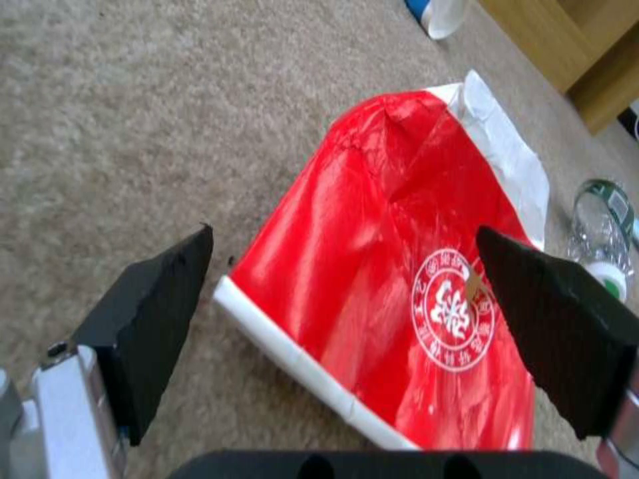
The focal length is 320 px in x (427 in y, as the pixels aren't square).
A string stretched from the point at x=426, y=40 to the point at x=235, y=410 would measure 42 cm.
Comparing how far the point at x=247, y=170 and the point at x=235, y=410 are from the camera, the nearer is the point at x=235, y=410.
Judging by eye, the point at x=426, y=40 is 41 cm from the camera.
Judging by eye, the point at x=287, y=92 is 21 cm from the camera.
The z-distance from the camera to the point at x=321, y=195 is 12 cm.
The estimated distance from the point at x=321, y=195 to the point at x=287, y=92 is 11 cm.
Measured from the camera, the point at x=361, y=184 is 13 cm away.
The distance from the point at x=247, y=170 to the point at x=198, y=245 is 6 cm.
